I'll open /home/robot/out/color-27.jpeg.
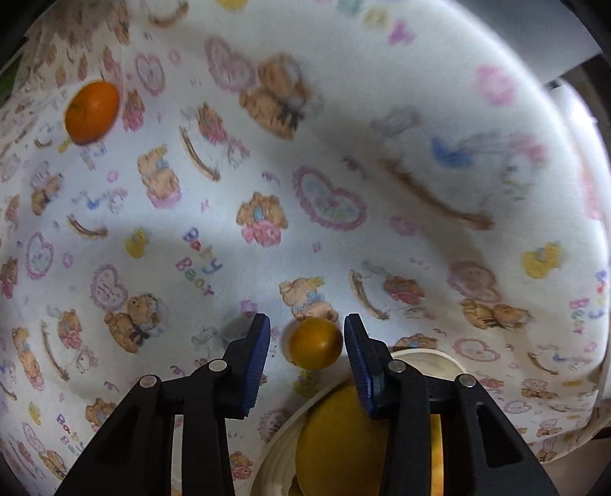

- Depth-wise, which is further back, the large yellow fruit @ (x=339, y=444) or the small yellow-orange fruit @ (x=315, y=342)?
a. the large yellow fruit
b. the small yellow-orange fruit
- b. the small yellow-orange fruit
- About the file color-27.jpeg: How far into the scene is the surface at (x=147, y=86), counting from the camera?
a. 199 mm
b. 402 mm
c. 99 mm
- c. 99 mm
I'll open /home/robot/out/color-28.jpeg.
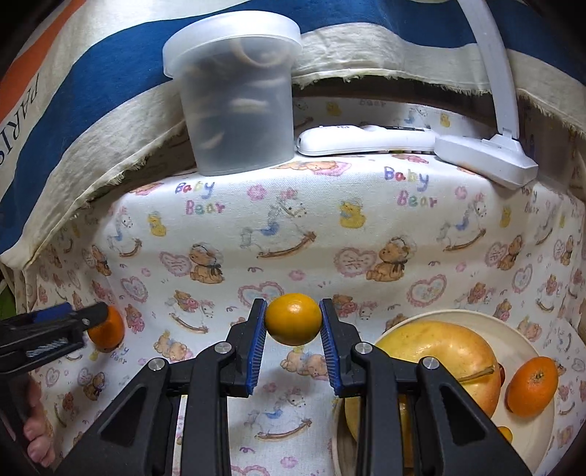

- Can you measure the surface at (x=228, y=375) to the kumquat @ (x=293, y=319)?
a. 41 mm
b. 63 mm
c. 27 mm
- a. 41 mm
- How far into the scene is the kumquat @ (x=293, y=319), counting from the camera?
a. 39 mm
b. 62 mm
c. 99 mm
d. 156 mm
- c. 99 mm
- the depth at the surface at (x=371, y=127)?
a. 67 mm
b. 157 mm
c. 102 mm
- b. 157 mm
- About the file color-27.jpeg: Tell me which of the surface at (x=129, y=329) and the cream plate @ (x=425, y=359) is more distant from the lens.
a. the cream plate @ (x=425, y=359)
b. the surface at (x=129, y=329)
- a. the cream plate @ (x=425, y=359)
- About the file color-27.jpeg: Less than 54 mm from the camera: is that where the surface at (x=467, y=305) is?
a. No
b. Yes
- a. No
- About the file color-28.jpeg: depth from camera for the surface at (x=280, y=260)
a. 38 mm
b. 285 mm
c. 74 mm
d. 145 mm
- d. 145 mm
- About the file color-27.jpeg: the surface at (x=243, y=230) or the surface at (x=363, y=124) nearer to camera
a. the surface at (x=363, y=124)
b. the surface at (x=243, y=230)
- a. the surface at (x=363, y=124)
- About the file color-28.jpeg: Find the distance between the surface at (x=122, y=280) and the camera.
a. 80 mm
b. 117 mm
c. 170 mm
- c. 170 mm
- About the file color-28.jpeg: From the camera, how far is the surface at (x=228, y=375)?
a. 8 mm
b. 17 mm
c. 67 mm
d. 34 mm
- c. 67 mm
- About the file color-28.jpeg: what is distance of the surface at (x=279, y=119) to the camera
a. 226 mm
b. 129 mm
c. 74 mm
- b. 129 mm
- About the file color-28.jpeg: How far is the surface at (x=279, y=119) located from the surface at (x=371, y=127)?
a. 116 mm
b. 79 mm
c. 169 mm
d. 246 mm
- b. 79 mm
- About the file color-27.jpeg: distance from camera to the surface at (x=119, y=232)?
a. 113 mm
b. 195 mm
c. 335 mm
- a. 113 mm
